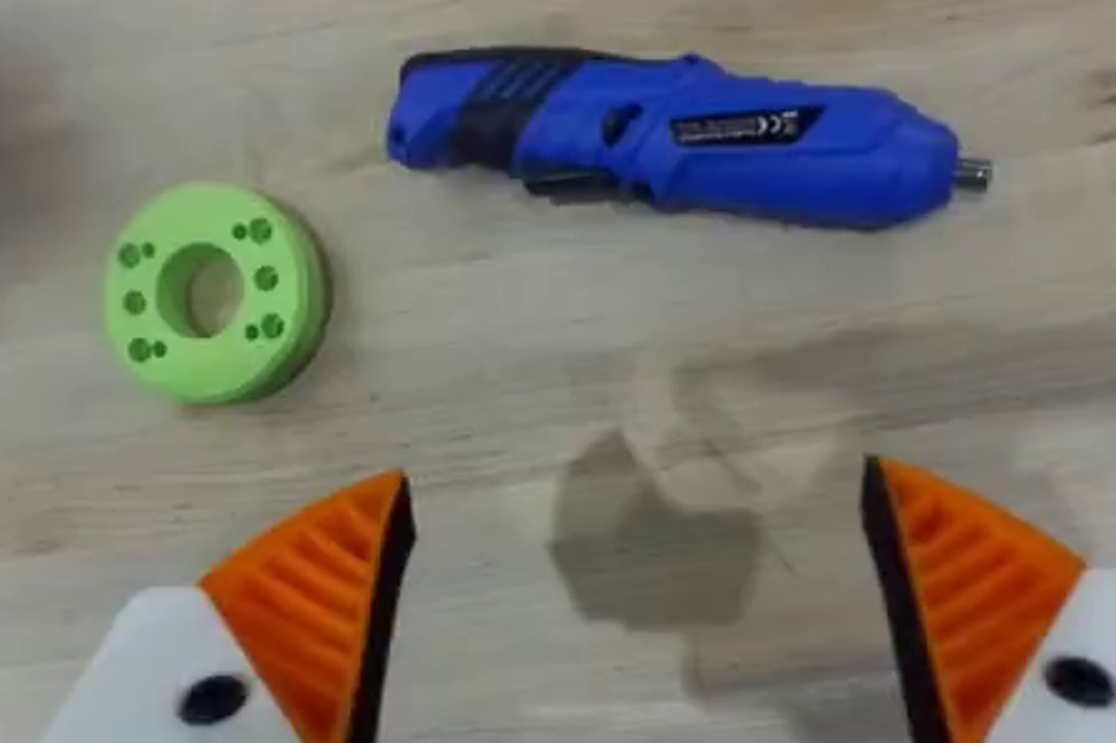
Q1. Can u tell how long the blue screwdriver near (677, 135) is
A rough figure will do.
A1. About 22 centimeters.

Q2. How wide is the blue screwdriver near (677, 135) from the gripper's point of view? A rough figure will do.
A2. About 5 centimeters.

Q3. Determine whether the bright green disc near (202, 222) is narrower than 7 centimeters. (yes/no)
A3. No.

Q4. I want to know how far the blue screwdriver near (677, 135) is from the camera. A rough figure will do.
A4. About 31 centimeters.

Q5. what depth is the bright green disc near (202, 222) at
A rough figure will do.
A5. About 36 centimeters.

